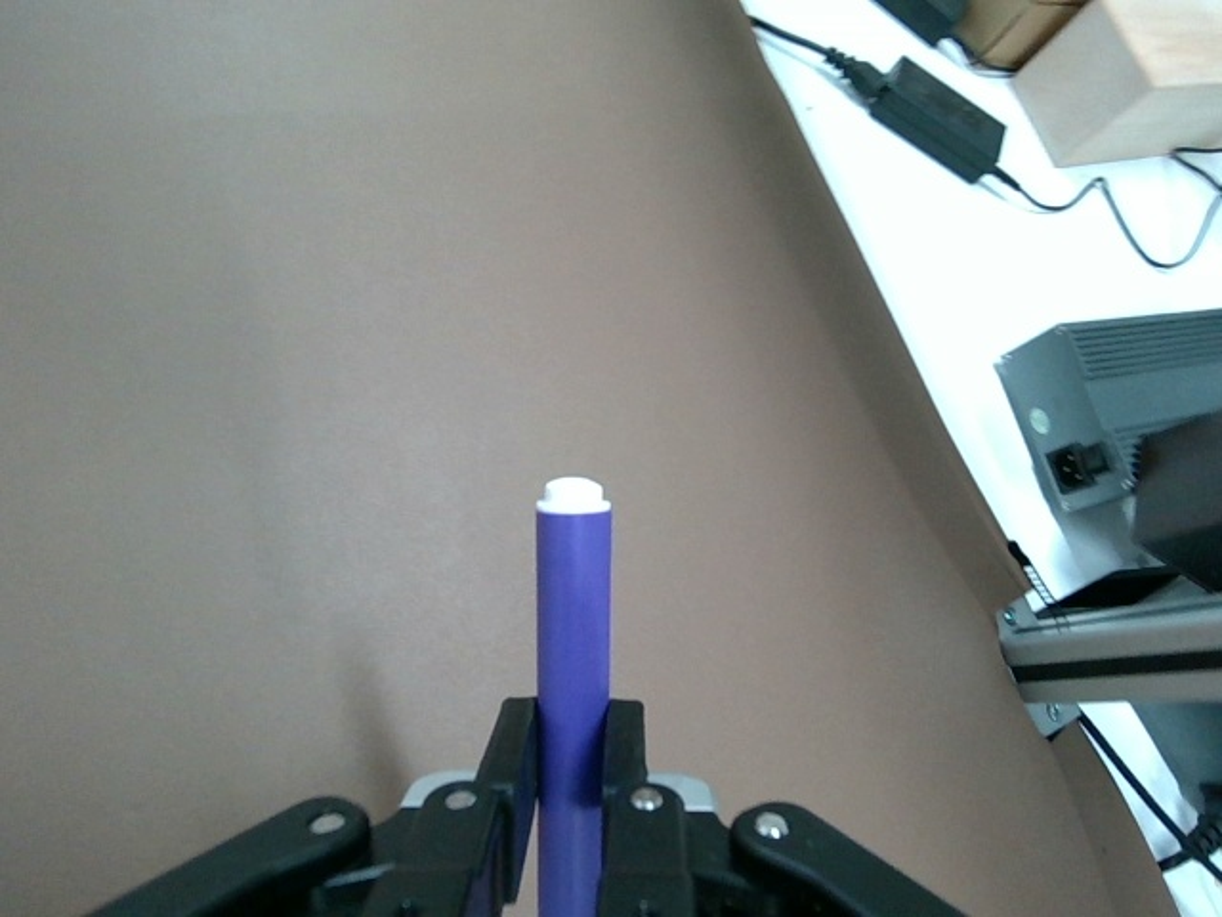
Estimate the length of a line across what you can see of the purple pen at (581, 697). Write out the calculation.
Physical size: about 1.4 cm
Opposite edges: (539, 697), (608, 697)
Apparent size = 608 - 539 = 69 px
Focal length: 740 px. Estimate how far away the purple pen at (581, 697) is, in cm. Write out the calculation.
Depth = focal length * physical size / apparent size = 740 * 1.4 / 69 = 15.0 cm
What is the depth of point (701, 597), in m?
0.384
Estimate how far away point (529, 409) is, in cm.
38.5
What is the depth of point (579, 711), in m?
0.151
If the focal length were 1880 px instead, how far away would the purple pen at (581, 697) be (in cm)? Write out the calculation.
Depth = focal length * physical size / apparent size = 1880 * 1.4 / 69 = 38.1 cm
